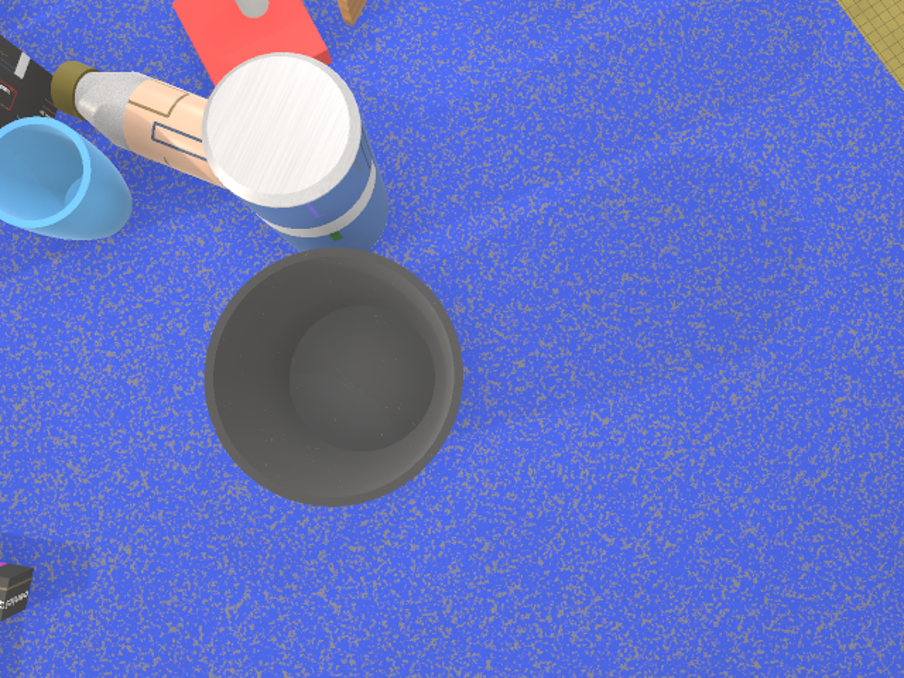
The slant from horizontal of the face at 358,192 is 90°.
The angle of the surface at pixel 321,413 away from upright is 90°.
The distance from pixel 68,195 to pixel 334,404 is 204 mm.
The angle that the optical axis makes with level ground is 85°.
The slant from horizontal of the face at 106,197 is 86°.
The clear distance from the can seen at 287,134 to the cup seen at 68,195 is 81 mm.
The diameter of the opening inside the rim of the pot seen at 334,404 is 106 mm.
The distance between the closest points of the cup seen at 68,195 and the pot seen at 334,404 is 109 mm.
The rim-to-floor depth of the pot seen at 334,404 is 86 mm.
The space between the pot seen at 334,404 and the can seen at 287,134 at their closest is 13 mm.
